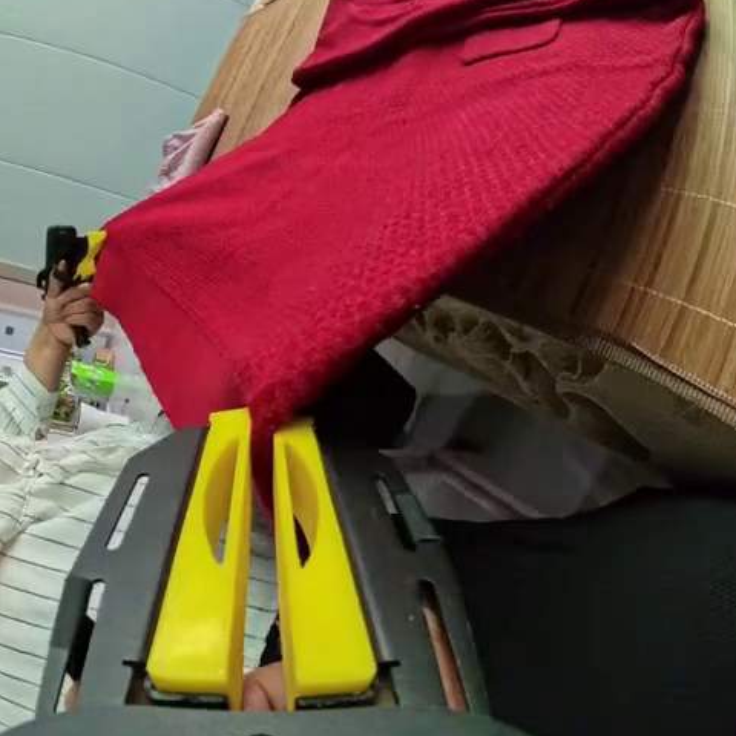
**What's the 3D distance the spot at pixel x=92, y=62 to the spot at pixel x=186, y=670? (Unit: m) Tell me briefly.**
About 2.3 m.

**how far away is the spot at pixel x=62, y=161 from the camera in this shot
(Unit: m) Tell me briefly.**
Looks like 1.5 m.

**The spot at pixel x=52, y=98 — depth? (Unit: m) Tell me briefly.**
Its depth is about 1.3 m.

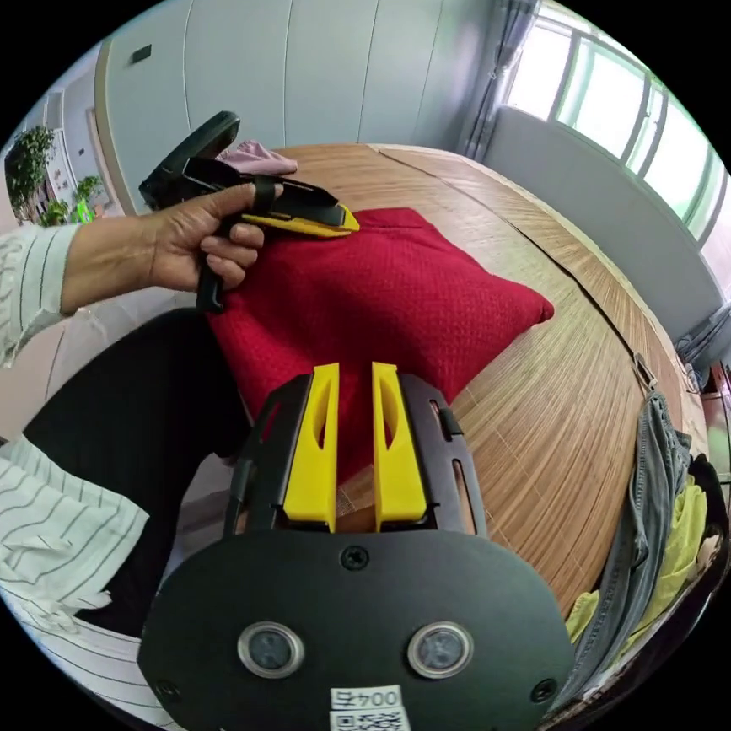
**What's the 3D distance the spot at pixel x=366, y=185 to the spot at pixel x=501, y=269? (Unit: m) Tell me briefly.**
About 0.4 m.

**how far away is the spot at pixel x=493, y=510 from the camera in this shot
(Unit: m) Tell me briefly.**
Looks like 0.2 m.

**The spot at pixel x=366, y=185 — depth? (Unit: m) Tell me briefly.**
Its depth is about 0.6 m.

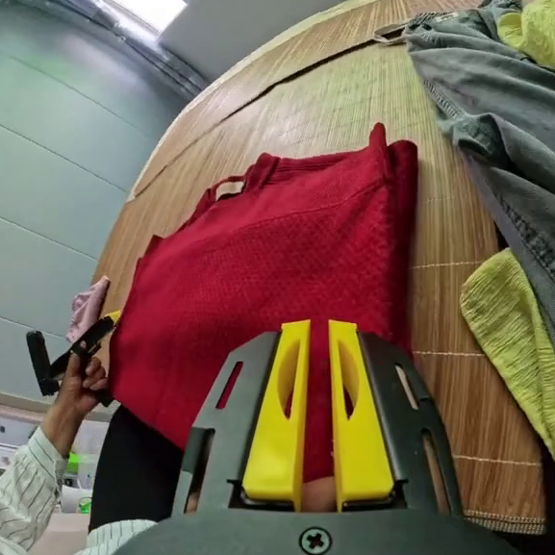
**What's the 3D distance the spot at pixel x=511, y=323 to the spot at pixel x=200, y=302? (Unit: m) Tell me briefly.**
About 0.3 m.

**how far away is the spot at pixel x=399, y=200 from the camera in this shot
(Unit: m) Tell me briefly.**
Looks like 0.2 m.

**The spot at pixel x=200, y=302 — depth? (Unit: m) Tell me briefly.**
Its depth is about 0.3 m.

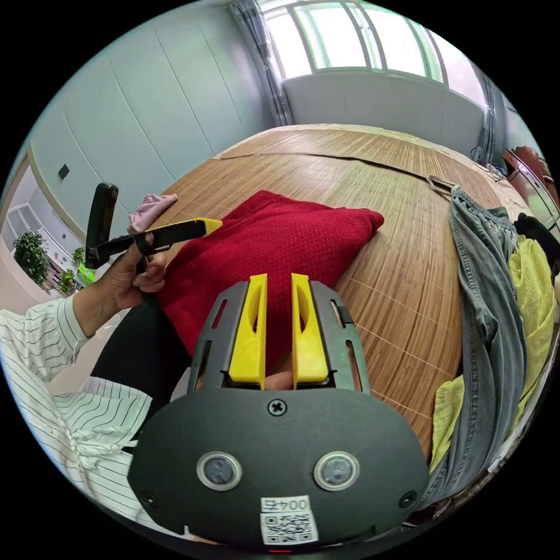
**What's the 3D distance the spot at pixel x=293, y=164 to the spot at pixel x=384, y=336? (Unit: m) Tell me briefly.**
About 0.7 m.

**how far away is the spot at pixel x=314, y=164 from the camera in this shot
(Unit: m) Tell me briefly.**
Looks like 0.5 m.

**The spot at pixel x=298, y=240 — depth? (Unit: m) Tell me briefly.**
Its depth is about 0.2 m.

